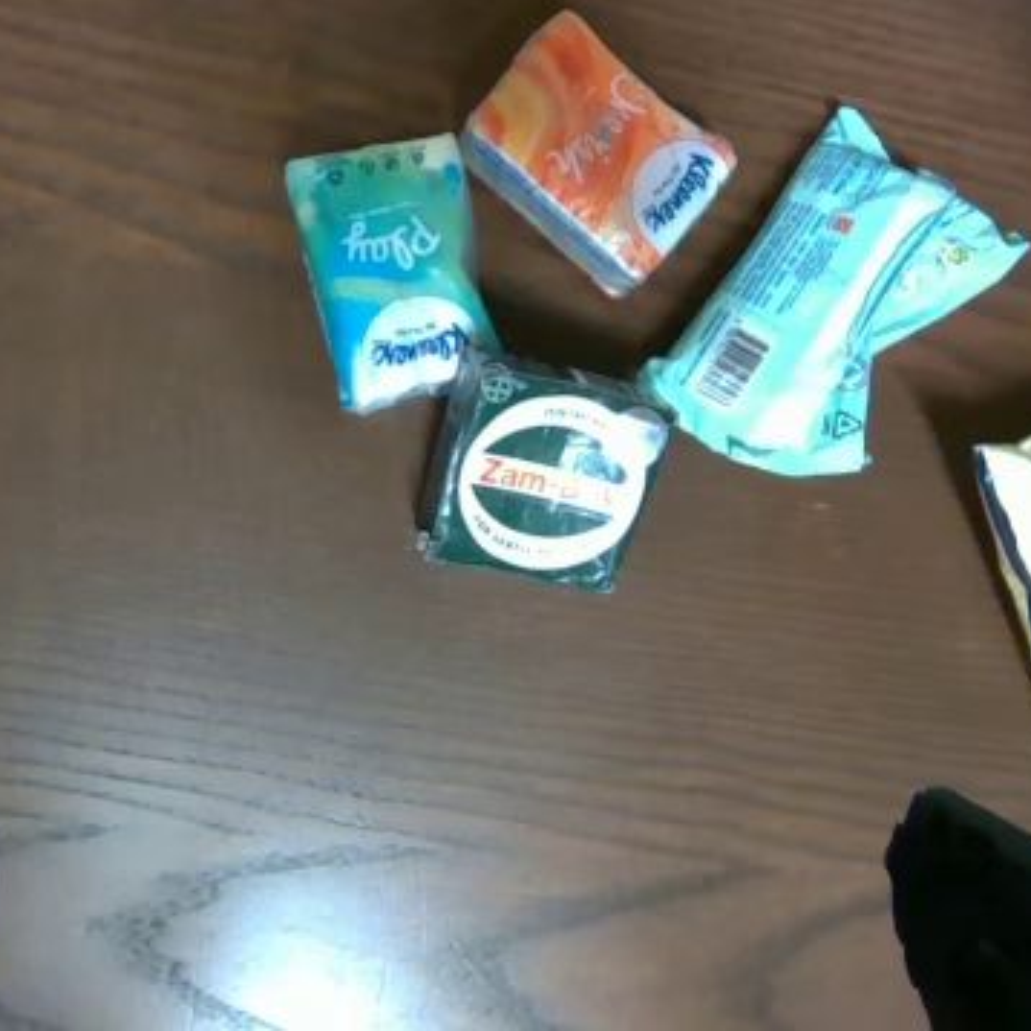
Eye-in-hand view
**Question:** On the image's horizontal axis, does the orange pack fall left or right of the teal packet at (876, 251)?
(A) left (B) right
**Answer:** A

**Question:** Is the orange pack more than 0.04 m wide from edge to edge?
(A) No (B) Yes
**Answer:** B

